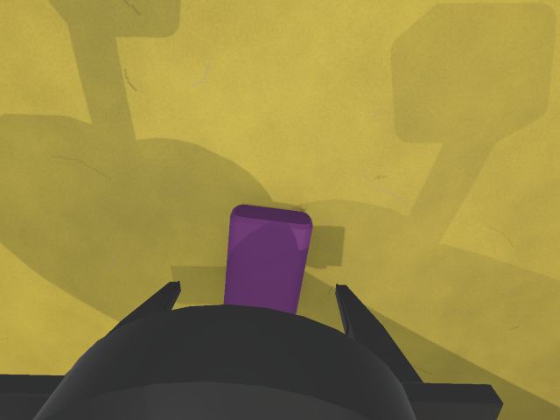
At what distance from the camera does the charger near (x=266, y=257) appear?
I'd estimate 12.2 cm.
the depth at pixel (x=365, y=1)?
The depth is 10.3 cm.
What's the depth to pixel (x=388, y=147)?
Its depth is about 12.1 cm.
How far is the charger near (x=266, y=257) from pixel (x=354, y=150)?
About 5.7 cm apart.
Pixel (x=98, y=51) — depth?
10.9 cm from the camera.
